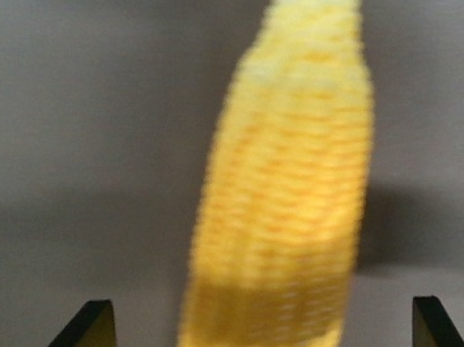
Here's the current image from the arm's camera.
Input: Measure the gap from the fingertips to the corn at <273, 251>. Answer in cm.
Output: 4.8
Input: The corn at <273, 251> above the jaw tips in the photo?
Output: yes
